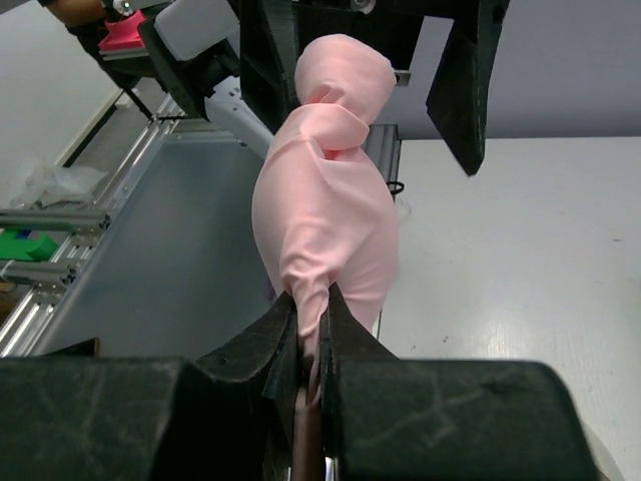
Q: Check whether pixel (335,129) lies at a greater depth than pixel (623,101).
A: no
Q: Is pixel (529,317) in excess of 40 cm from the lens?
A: yes
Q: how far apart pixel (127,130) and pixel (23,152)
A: 55.7 cm
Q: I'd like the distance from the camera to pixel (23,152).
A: 205.5 cm
